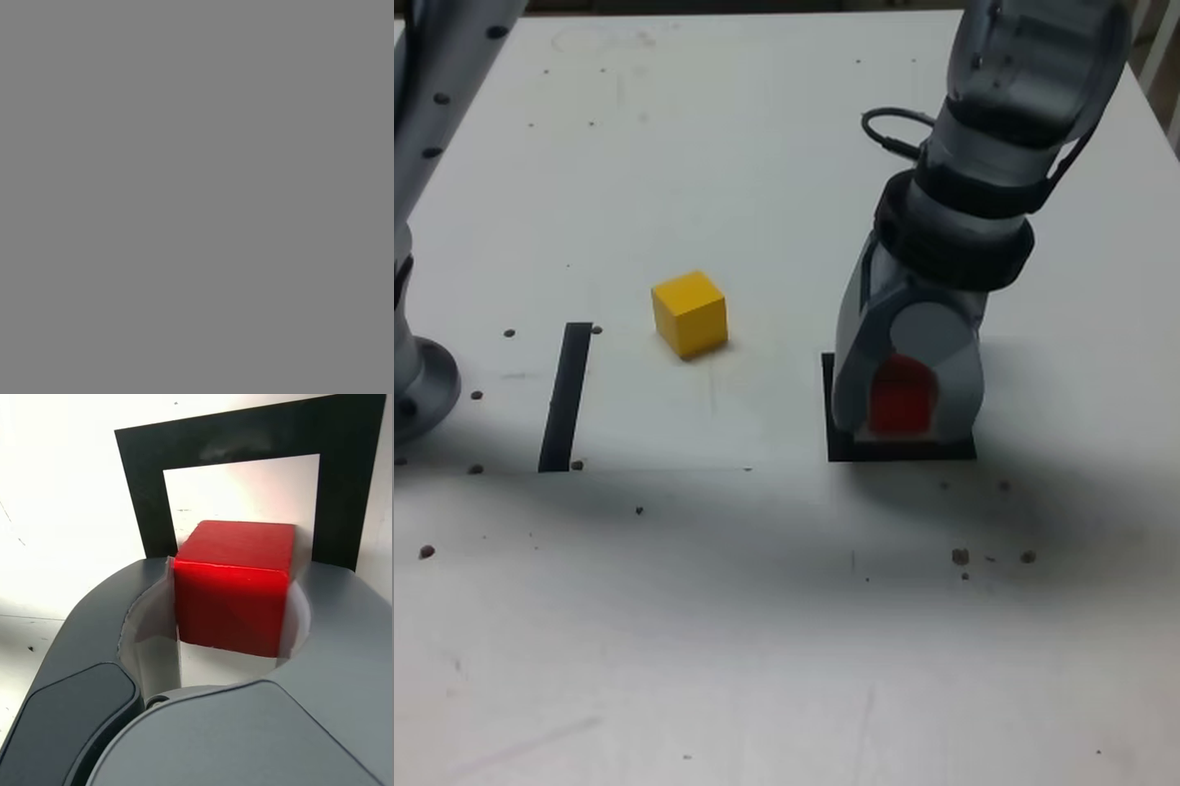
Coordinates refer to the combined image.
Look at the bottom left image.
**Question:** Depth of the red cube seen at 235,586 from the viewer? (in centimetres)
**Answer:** Approximately 11 cm

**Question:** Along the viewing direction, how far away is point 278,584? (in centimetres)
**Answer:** Approximately 11 cm

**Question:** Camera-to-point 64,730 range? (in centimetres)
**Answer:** Approximately 6 cm

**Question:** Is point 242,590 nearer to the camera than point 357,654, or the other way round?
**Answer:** Point 357,654

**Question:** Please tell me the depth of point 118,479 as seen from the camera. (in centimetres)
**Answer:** Approximately 14 cm

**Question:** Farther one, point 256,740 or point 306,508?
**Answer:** Point 306,508

